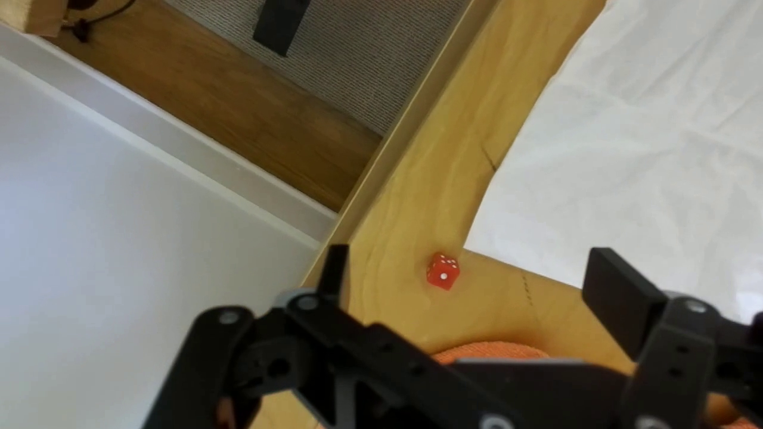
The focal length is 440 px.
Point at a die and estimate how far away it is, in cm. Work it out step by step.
Pixel: (442, 271)
Endpoints: (437, 286), (449, 257)
Size in pixels = √((449 - 437)² + (286 - 257)²) = 31 px
Actual size ≈ 1.9 cm
Depth = focal length · actual size / size in pixels = 440 · 1.9 / 31 = 27.0 cm
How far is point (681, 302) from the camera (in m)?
0.118
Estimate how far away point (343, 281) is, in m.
0.132
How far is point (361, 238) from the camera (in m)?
0.270
